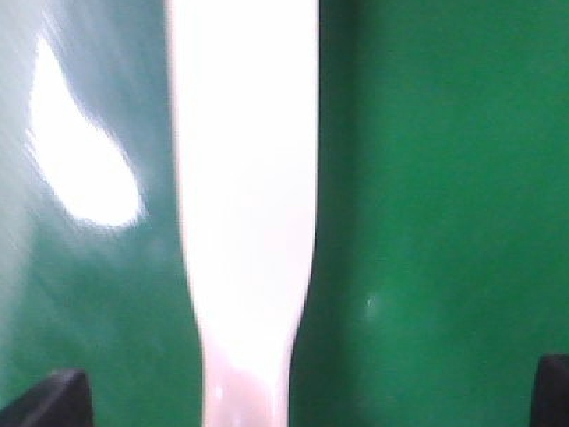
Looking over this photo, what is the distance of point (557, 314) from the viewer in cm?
25.8

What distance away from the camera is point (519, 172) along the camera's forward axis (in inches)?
10.18

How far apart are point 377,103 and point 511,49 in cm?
5.4

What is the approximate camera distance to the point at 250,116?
205 millimetres

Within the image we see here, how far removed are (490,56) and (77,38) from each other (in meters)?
0.151

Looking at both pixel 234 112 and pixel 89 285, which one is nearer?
pixel 234 112

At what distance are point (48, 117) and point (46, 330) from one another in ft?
0.254

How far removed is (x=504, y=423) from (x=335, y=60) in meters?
0.151

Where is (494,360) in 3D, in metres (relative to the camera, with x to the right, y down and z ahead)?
(0.080, 0.056, 0.258)

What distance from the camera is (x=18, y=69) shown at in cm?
25.4

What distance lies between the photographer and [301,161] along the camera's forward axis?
20.7 cm

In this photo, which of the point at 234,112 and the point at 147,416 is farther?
the point at 147,416

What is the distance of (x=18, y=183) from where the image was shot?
0.256 meters

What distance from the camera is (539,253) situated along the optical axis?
0.848 ft

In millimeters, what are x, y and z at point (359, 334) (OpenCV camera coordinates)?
(28, 46, 257)

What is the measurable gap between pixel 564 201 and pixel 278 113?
123 mm

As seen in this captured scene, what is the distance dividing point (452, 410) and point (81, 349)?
141mm

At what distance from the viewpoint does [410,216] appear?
0.257 meters

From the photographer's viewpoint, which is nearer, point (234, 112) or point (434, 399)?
point (234, 112)

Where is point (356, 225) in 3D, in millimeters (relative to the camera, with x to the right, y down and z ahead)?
(27, 4, 257)

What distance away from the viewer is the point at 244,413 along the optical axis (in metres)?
0.203
